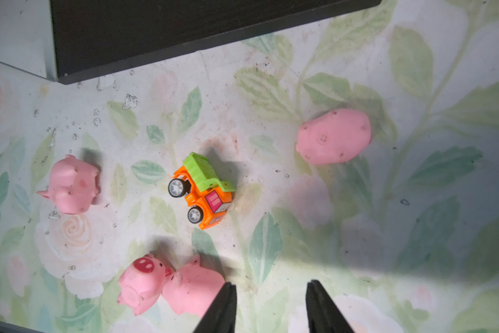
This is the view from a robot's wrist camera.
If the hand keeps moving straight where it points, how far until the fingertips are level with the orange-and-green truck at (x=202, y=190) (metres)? Roughly 0.057 metres
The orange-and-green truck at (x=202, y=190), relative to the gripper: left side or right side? Left
